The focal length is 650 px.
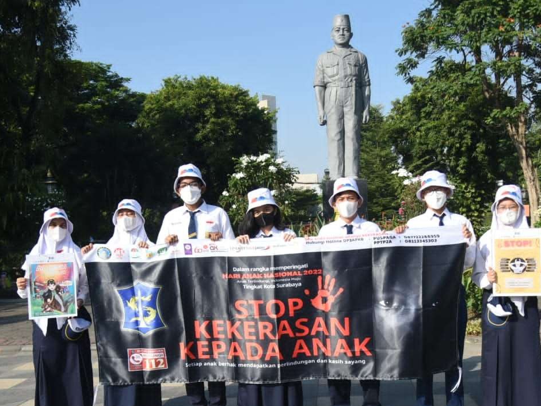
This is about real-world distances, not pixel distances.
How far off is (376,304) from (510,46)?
70.9 ft

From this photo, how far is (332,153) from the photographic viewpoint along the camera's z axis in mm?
11783

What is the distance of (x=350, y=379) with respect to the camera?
503 centimetres

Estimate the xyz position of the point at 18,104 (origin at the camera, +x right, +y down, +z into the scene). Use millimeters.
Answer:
(-9865, -3833, 25755)

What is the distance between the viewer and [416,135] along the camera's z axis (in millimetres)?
29133

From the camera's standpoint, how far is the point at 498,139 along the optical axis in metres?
29.5

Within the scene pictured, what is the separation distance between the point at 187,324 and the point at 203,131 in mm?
37018

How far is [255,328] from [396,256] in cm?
126

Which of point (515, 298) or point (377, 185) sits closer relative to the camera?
point (515, 298)

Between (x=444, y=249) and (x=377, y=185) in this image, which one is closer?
(x=444, y=249)

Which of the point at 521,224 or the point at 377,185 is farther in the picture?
the point at 377,185

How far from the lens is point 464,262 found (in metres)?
5.07

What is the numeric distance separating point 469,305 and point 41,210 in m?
18.7

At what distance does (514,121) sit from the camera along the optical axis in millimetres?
25711

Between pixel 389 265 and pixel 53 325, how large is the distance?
9.28 ft

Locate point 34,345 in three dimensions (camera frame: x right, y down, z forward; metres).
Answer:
(-2.00, 1.22, 5.50)

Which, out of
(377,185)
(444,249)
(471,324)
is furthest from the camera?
(377,185)

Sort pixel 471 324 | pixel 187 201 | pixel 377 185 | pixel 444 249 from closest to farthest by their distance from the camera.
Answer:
pixel 444 249, pixel 187 201, pixel 471 324, pixel 377 185

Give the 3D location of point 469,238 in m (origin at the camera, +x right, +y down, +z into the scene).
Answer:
(1.58, 0.28, 5.09)

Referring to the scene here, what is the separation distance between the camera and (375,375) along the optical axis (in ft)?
16.4

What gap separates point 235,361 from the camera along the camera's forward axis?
5.20 meters

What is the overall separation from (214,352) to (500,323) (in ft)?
7.60

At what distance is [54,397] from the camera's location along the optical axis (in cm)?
541
